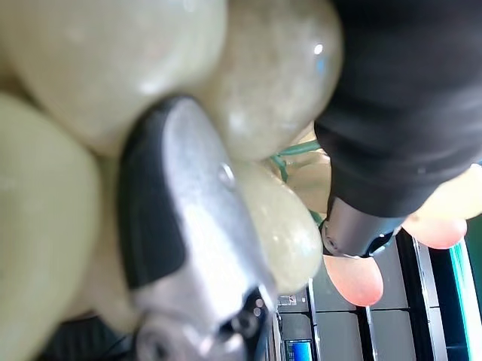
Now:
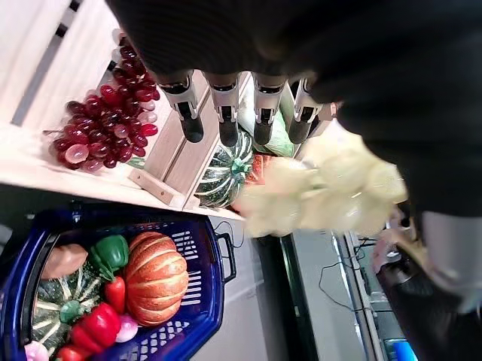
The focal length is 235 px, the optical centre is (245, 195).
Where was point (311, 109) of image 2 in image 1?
moved
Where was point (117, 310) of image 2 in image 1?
out of view
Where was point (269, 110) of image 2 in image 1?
moved
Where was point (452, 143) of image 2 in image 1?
on the gripper
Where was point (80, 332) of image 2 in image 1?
out of view
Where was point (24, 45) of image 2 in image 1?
out of view
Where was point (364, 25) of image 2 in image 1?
on the gripper
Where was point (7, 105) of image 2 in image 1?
out of view
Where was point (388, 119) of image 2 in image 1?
on the gripper
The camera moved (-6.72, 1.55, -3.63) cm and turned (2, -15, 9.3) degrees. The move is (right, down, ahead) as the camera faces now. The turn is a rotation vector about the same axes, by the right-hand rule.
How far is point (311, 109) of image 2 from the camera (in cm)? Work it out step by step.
Same point in image 1: it moved, so can't triangulate
Depth by eye ≈ 13.2 cm
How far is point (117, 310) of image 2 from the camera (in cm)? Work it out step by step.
Same point in image 1: out of view, so can't triangulate
Depth by eye ≈ 53.1 cm
